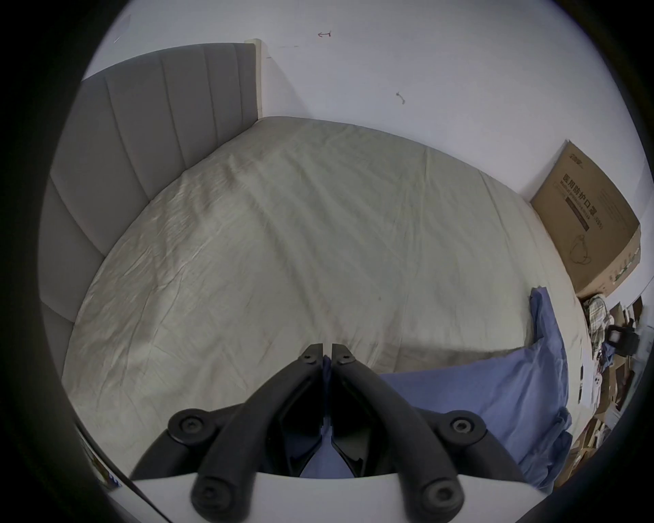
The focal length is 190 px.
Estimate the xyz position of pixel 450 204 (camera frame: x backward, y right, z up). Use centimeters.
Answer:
(-40.2, 30.6, 14.4)

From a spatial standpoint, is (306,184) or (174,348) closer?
(174,348)

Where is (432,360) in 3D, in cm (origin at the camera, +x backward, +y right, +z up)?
(-19.9, 13.2, -12.4)

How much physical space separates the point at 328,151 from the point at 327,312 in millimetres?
435

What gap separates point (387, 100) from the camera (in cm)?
57.4

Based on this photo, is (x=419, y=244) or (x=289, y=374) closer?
(x=289, y=374)

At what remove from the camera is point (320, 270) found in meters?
0.255

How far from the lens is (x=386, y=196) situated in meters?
0.373

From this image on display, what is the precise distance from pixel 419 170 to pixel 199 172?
1.970 feet

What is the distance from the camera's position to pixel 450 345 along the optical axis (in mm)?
211

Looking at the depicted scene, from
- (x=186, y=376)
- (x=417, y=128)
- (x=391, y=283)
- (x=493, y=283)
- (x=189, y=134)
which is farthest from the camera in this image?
(x=417, y=128)

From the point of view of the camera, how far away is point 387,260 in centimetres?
27.8

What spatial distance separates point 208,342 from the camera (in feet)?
0.603

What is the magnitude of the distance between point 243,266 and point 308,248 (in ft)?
0.309

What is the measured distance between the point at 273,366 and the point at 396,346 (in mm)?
144

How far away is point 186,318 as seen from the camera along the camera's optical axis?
194 mm

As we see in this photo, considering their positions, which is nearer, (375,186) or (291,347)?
(291,347)

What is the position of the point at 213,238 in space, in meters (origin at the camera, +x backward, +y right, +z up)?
(-0.266, -0.177, 0.037)

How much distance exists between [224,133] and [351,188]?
0.499 m

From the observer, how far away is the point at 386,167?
457 mm

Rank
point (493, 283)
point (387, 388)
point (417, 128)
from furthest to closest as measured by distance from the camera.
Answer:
point (417, 128) > point (493, 283) > point (387, 388)

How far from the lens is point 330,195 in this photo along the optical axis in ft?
1.153

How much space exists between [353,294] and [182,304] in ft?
0.743
